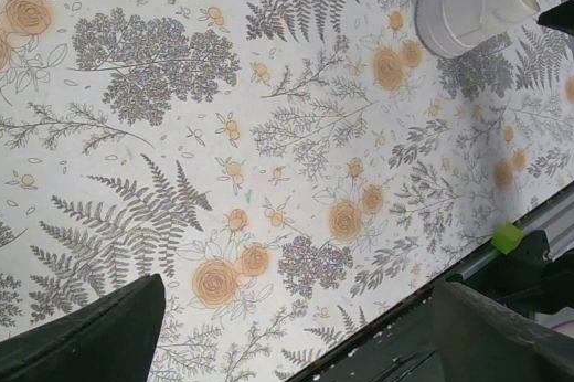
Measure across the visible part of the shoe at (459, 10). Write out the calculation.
True span ≈ 12.6 cm
Edge pixels: (417, 10), (539, 10)
Apparent span = 539 - 417 = 122 px
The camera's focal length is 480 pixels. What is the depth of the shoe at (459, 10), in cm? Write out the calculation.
Depth = focal length * true span / apparent span = 480 * 12.6 / 122 = 49.6 cm
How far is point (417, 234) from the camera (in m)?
0.529
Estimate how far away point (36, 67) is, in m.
0.331
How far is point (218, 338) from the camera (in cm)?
40.3
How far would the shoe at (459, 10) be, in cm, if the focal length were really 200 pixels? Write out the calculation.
Depth = focal length * true span / apparent span = 200 * 12.6 / 122 = 20.7 cm
